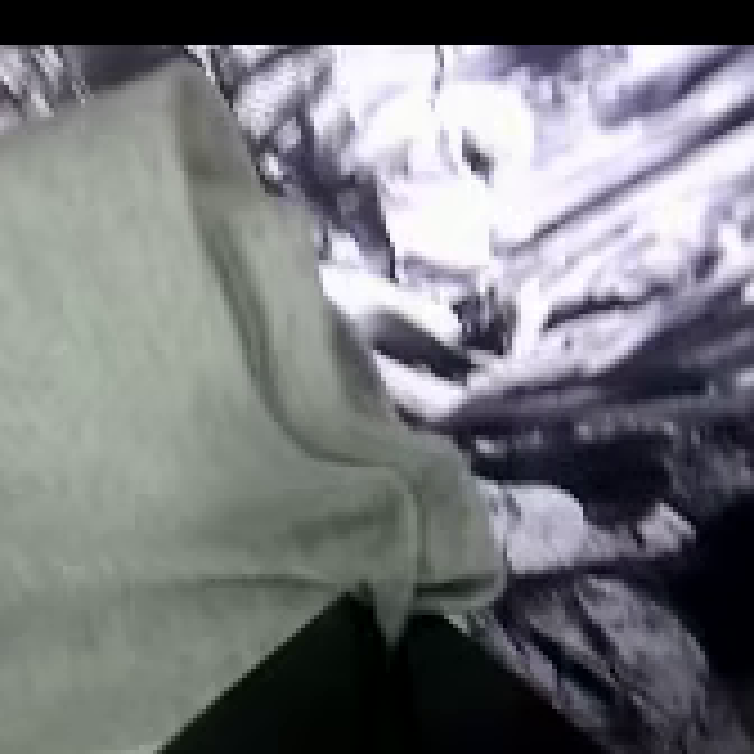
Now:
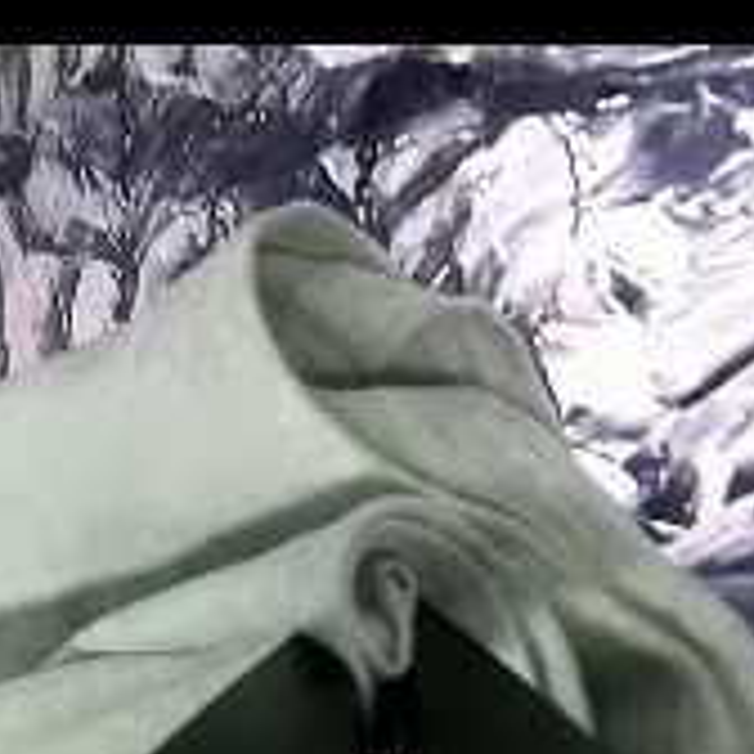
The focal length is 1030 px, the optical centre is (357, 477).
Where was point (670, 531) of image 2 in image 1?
[485, 359]
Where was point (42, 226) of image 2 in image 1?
out of view
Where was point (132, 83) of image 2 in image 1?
out of view
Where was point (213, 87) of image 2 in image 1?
out of view
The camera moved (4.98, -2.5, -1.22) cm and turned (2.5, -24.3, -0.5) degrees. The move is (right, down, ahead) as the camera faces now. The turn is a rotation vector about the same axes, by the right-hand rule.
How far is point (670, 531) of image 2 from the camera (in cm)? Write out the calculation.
In image 1: (485, 359)
Lens distortion: small
Corrected for the turn = (485, 359) rotated by (-2.5, 24.3, 0.5) degrees = (985, 393)
Shift in x = 985 − 670 = 315 px
Pixels from centre = 985 − 357 = 628 px
Depth = (focal length × move right − pixels from centre × move ahead) ÷ shift = (1030 × 4.98 − 628 × (-1.22)) ÷ 315 = (5129.4 − (-766.16)) ÷ 315 = 5895.56 ÷ 315 = 18.7 cm
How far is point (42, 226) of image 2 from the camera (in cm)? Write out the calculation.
In image 1: out of view, so can't triangulate
Depth by eye ≈ 24.5 cm
